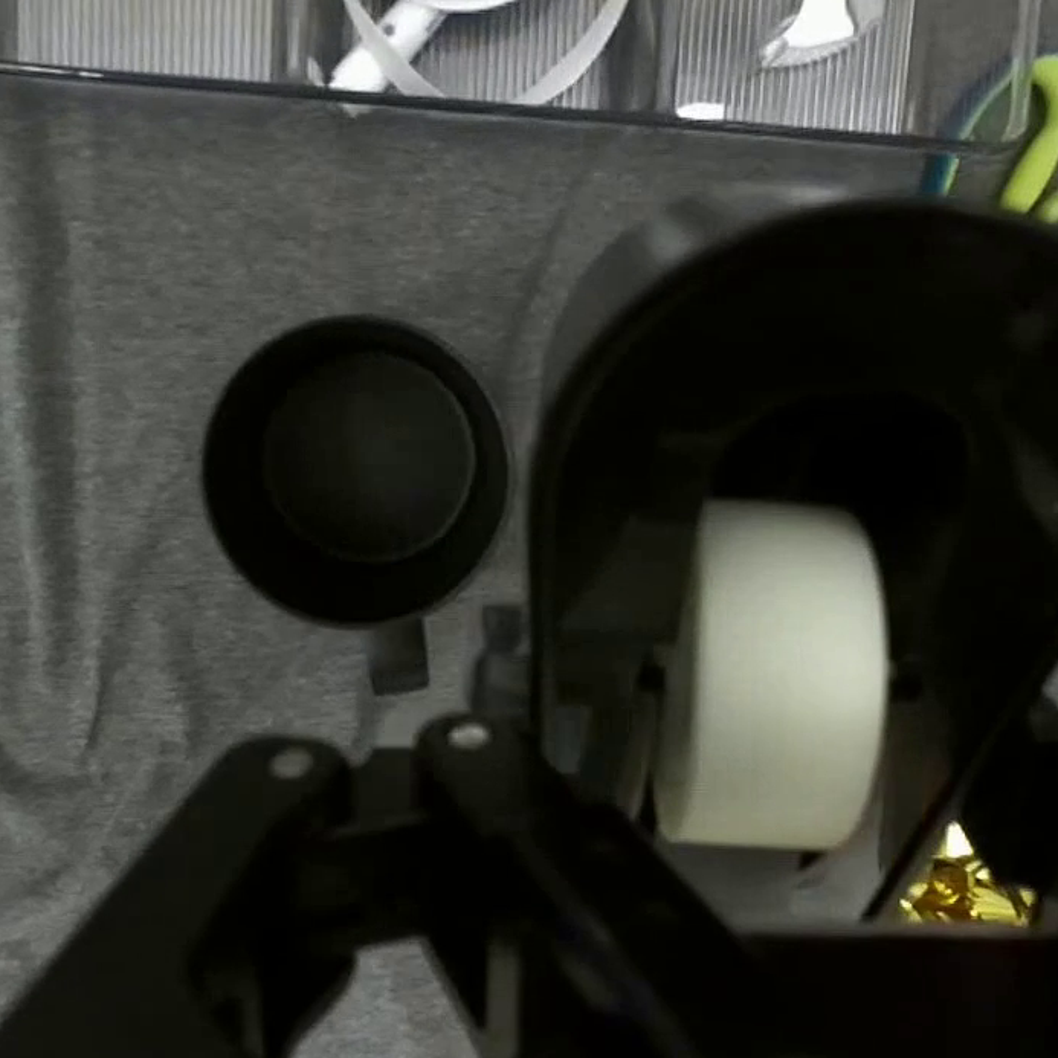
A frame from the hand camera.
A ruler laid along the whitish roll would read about 3.9 centimetres.
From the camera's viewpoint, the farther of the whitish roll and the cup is the cup.
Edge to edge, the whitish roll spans 2.1 centimetres.
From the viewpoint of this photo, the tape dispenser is 10.4 centimetres away.
